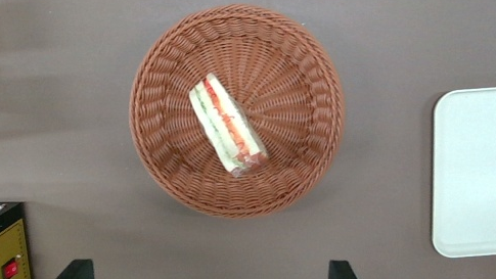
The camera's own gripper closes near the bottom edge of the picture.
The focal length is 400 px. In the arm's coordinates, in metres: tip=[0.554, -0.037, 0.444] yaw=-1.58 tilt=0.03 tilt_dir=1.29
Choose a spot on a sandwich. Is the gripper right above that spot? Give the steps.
Sandwich: pixel (239, 149)
Where the gripper would land: (239, 139)
Offset right in the picture ≈ -0.001 m
Offset up in the picture ≈ -0.012 m
Picture right, in the arm's axes = (cos(yaw), sin(yaw)) = (cos(-1.58), sin(-1.58)) = (-0.009, -1.000)
Picture up, in the arm's axes = (-sin(yaw), cos(yaw)) = (1.000, -0.009)
Move = offset right · picture right + offset up · picture up = -0.001 · (-0.009, -1.000) + (-0.012) · (1.000, -0.009) = (-0.012, 0.001) m
New position = tip + move = (0.554, -0.037) + (-0.012, 0.001) = (0.542, -0.036) m
Length of the move = √((-0.012)² + 0.001²) = 0.012 m
Lined up (within 0.02 m)? 0.012 < 0.02, so yes
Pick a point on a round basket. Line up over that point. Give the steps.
Round basket: pixel (272, 66)
Where the gripper would land: (239, 139)
Offset right in the picture ≈ 0.044 m
Offset up in the picture ≈ 0.089 m
Picture right, in the arm's axes = (cos(yaw), sin(yaw)) = (cos(-1.58), sin(-1.58)) = (-0.009, -1.000)
Picture up, in the arm's axes = (-sin(yaw), cos(yaw)) = (1.000, -0.009)
Move = offset right · picture right + offset up · picture up = 0.044 · (-0.009, -1.000) + 0.089 · (1.000, -0.009) = (0.089, -0.045) m
New position = tip + move = (0.554, -0.037) + (0.089, -0.045) = (0.643, -0.082) m
Length of the move = √(0.089² + (-0.045)²) = 0.100 m
Lined up before the move (within 0.02 m)? 0.100 ≥ 0.02, so no
